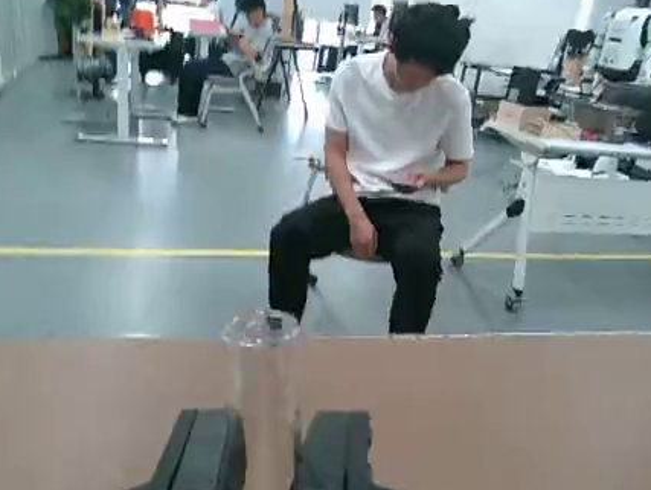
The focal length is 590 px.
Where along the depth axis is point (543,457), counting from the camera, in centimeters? Point (543,457) sits about 60.6 centimeters away.
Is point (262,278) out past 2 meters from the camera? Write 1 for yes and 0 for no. 1
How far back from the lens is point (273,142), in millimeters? About 4883 millimeters from the camera.
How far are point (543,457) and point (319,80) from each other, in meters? The distance is about 6.483 meters.
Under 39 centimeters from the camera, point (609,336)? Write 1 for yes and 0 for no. 0
